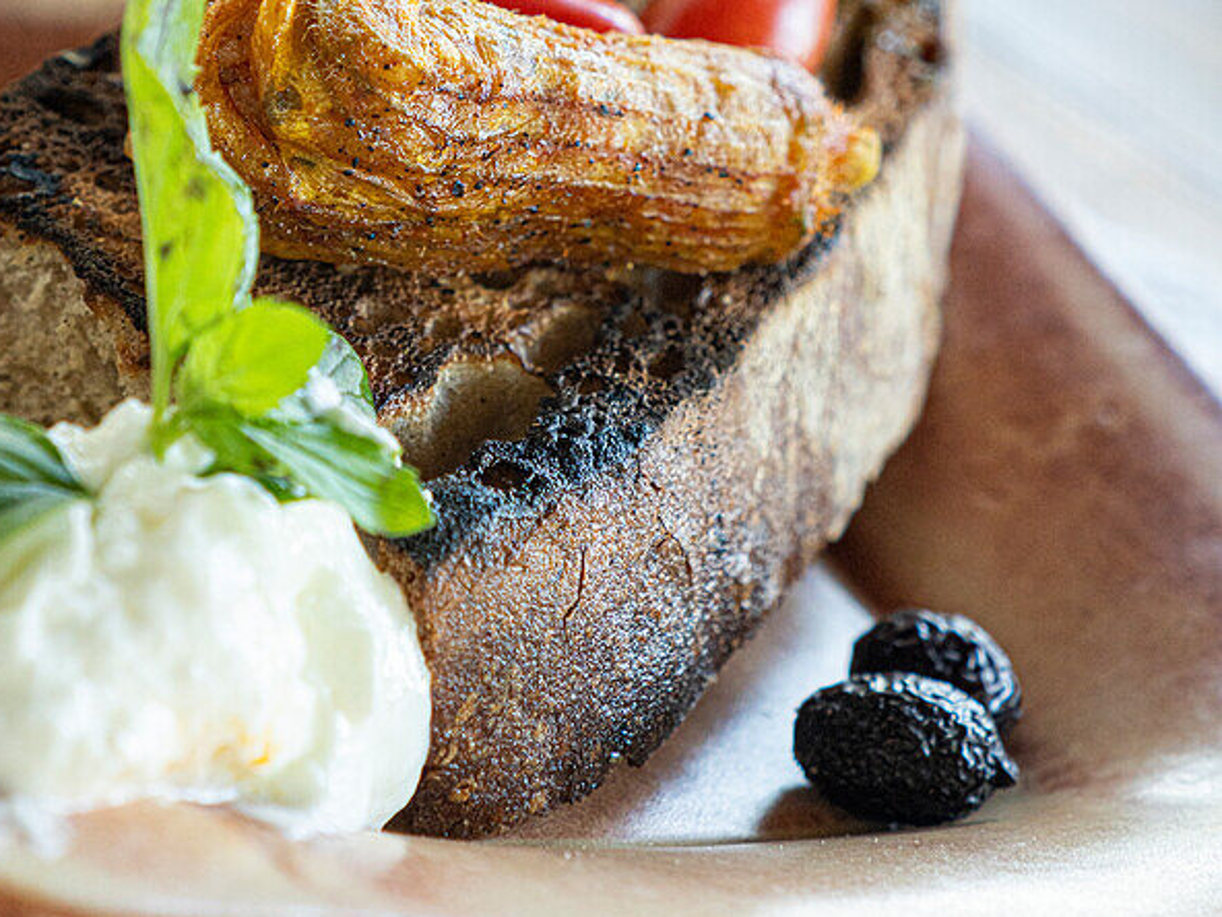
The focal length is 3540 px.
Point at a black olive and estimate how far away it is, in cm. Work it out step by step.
Position in the image: (901, 748)
Edges: (795, 732), (1016, 769)
Size in the image = sqrt((1016 - 795)^2 + (769 - 732)^2) = 224 px
Actual size: about 2.3 cm
Distance from the camera = focal length * actual size / size in the image = 3540 * 2.3 / 224 = 36.3 cm
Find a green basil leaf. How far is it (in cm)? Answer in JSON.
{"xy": [180, 157], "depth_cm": 30.2}
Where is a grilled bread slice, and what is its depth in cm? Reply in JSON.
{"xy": [543, 364], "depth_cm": 37.0}
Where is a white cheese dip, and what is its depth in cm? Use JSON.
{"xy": [145, 647], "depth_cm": 29.2}
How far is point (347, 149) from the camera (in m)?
0.343
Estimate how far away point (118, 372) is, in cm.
35.3
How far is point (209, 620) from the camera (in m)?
0.296
